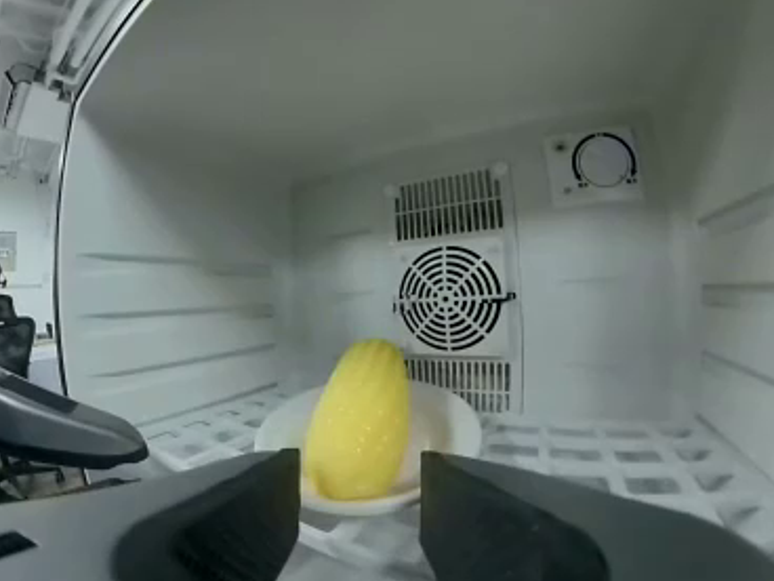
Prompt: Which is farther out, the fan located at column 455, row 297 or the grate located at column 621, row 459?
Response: fan

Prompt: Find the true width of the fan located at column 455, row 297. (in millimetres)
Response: 81

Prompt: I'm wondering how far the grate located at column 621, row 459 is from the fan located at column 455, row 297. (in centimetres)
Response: 14.9

